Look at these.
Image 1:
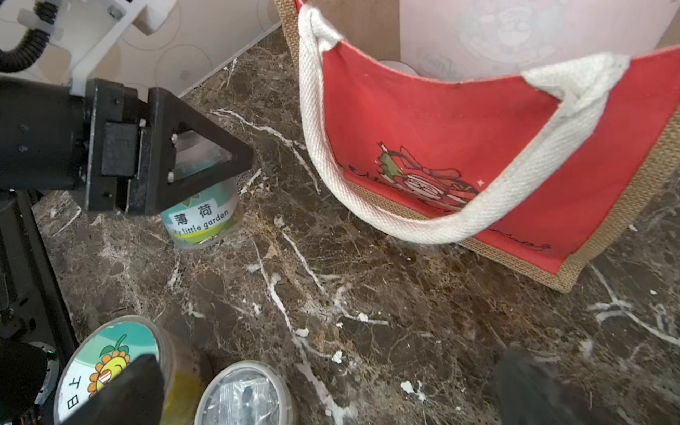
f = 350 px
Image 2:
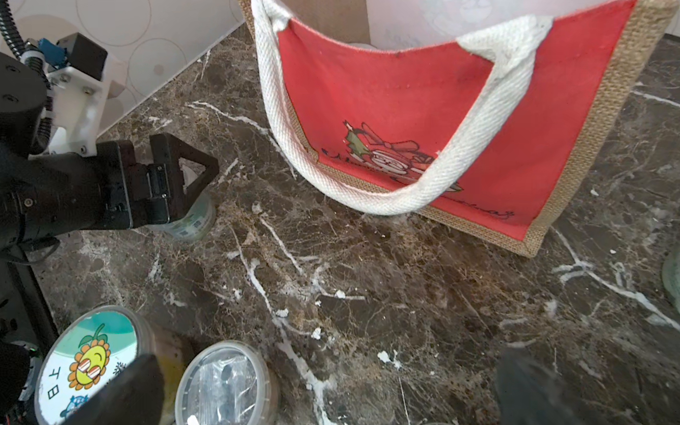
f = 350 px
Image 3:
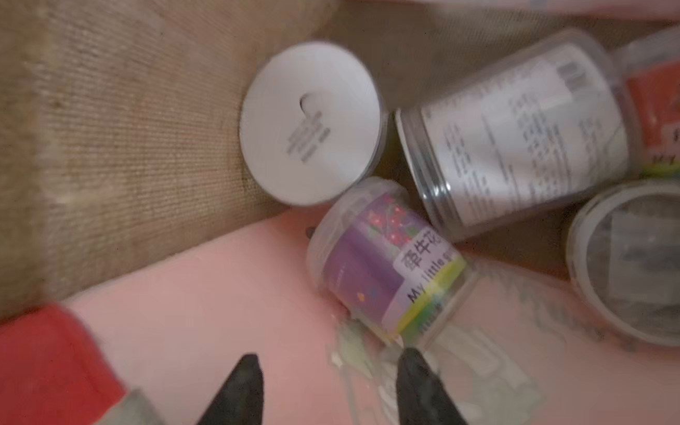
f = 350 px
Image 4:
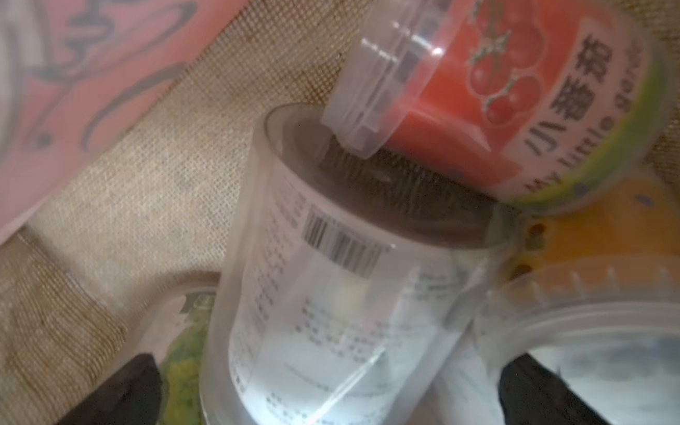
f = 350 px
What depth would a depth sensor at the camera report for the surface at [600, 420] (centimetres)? About 7.4 centimetres from the camera.
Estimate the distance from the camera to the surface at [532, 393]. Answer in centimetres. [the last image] The depth is 8.7 centimetres.
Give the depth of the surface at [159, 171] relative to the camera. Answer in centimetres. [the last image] It's 15.5 centimetres away.
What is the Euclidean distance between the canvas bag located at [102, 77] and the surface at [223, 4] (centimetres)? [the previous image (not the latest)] It's about 6.6 centimetres.
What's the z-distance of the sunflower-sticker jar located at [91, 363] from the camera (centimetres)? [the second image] 26.8 centimetres, roughly.
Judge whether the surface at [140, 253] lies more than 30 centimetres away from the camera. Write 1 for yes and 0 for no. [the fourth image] 0
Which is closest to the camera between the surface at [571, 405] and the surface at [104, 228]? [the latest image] That's the surface at [571, 405].
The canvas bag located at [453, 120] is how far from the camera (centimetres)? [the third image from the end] The camera is 19.4 centimetres from the canvas bag located at [453, 120].
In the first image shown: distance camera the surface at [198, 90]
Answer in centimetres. It's about 54.4 centimetres away.
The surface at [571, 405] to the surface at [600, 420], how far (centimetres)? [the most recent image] It's about 0.5 centimetres.
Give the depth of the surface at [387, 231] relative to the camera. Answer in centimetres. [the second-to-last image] It's about 16.3 centimetres away.
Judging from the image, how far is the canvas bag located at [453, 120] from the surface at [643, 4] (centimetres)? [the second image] I get 8.7 centimetres.
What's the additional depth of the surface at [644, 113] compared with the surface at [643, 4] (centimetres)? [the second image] The surface at [644, 113] is farther by 24.6 centimetres.
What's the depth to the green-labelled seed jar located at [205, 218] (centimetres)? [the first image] That's 22.2 centimetres.
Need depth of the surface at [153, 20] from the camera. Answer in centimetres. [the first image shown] It's about 19.4 centimetres away.
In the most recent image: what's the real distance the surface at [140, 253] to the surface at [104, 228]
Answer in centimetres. Best guess: 2.1 centimetres.
